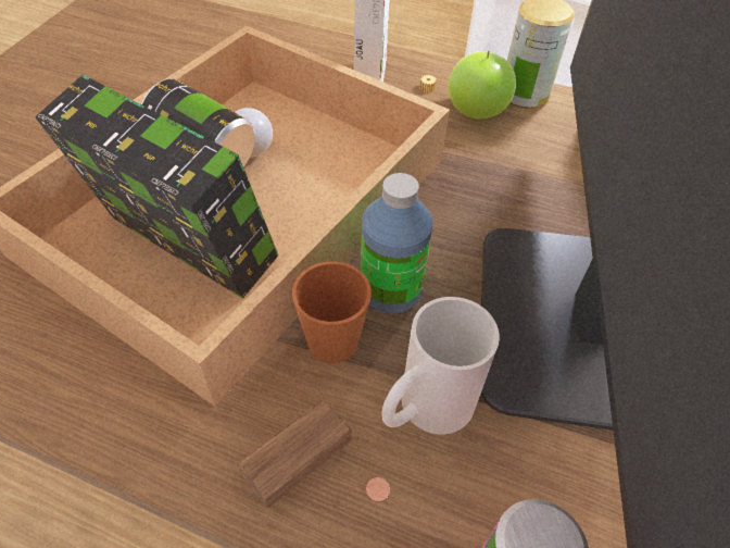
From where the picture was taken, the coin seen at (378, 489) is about 507 mm away.
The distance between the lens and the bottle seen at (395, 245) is 539 mm.
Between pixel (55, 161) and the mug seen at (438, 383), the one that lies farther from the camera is pixel (55, 161).
